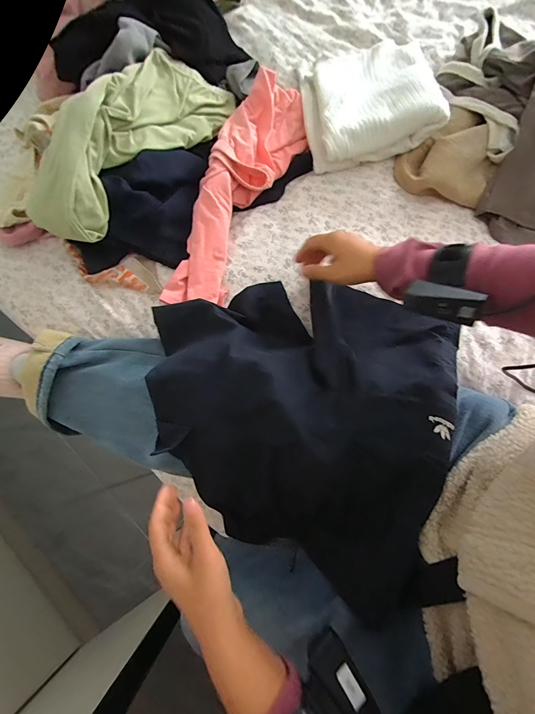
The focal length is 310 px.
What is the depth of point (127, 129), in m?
0.44
